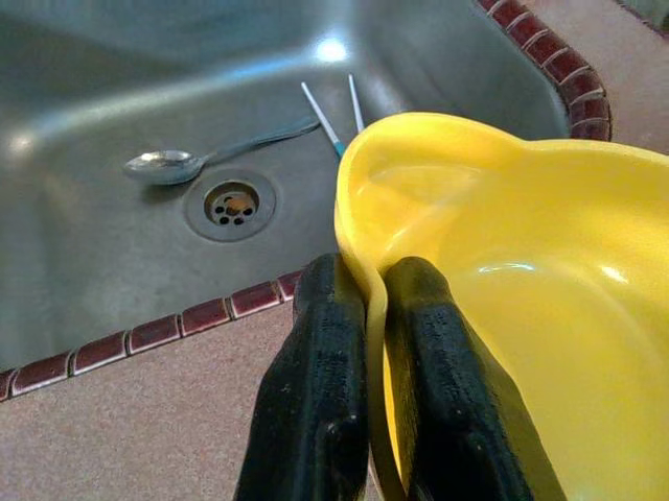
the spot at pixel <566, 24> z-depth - 10 in
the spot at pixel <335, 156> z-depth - 16 in
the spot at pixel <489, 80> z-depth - 12 in
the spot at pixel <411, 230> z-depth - 5 in
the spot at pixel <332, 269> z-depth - 3 in
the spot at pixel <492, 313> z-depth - 5 in
